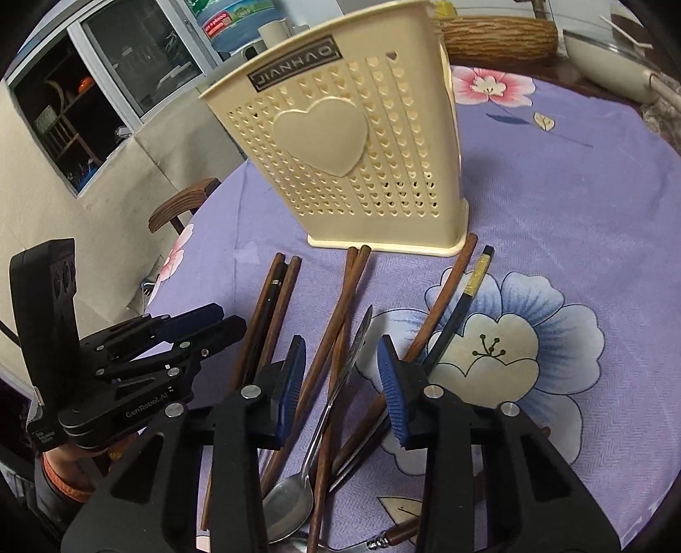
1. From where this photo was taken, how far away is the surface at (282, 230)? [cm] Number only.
26.1
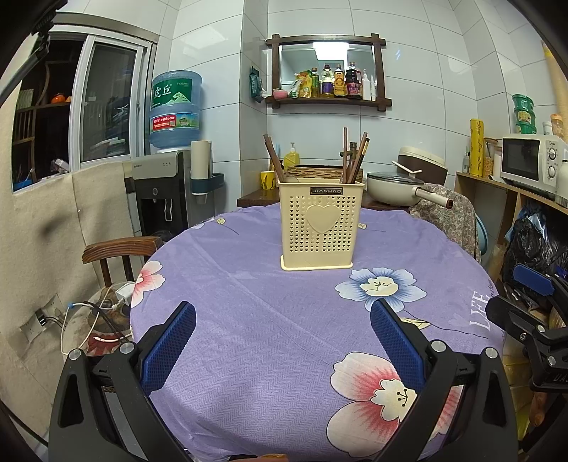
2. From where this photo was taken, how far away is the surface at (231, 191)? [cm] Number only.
107.8
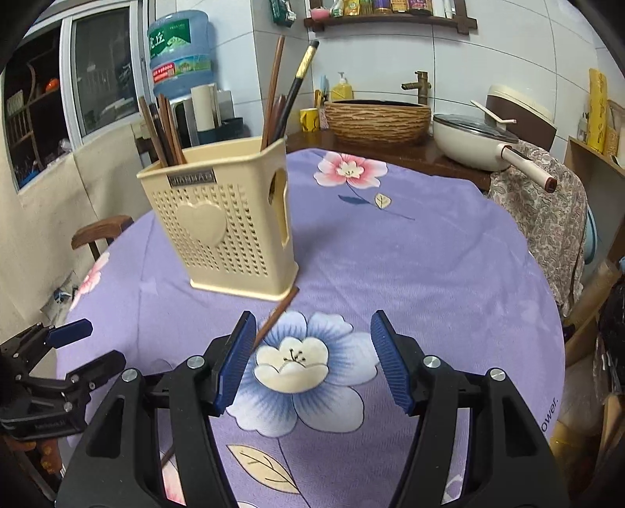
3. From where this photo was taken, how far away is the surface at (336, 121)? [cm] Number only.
69.7
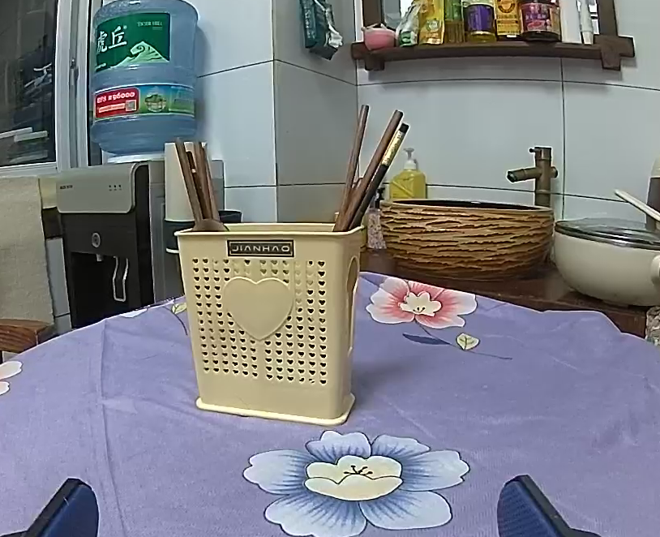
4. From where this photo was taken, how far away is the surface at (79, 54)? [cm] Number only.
117.8
